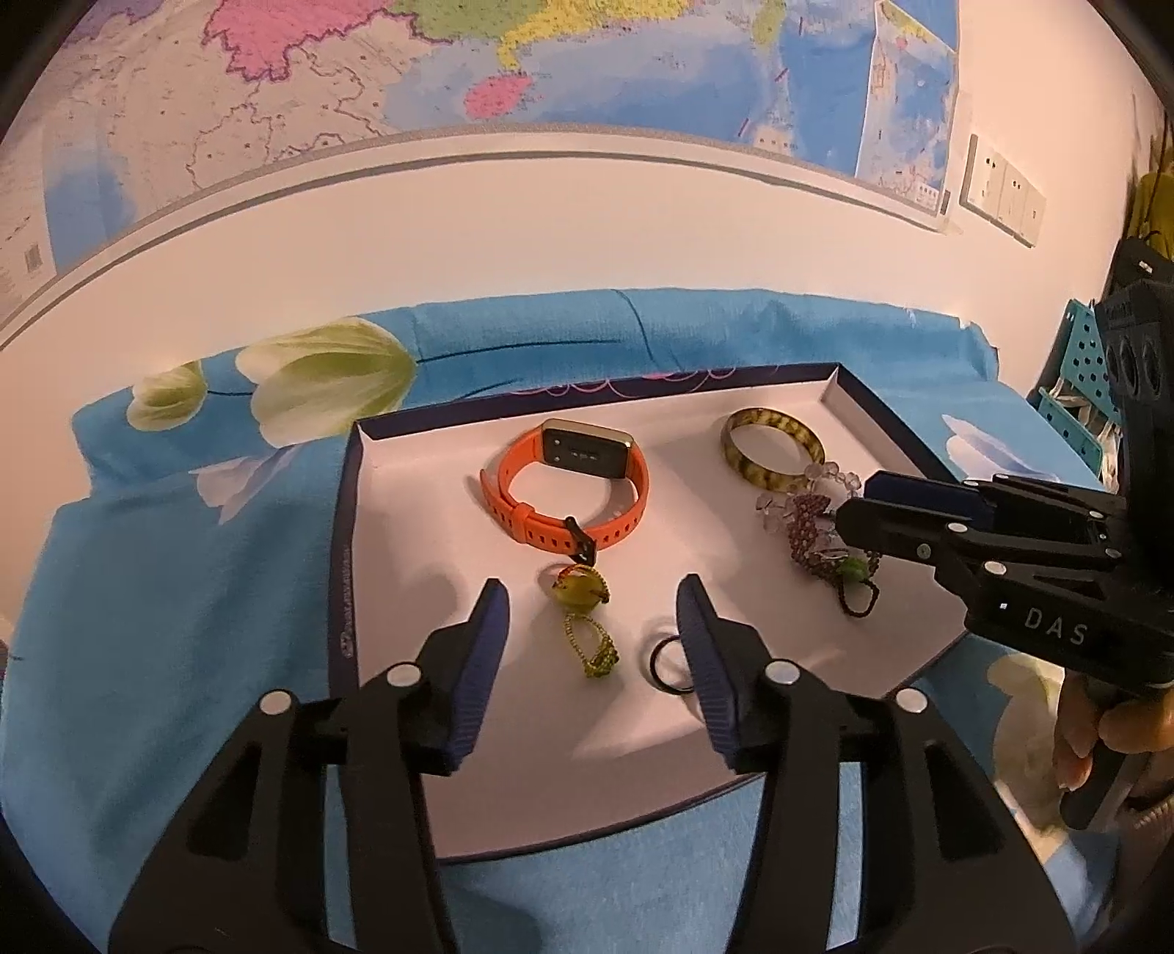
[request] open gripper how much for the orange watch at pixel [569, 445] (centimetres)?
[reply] ~6.9 centimetres
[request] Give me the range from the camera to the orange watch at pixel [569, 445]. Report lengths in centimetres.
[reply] ~21.0 centimetres
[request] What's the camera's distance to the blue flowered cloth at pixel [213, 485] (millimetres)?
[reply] ~195 millimetres
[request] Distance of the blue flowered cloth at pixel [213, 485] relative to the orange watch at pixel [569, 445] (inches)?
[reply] ~8.3 inches
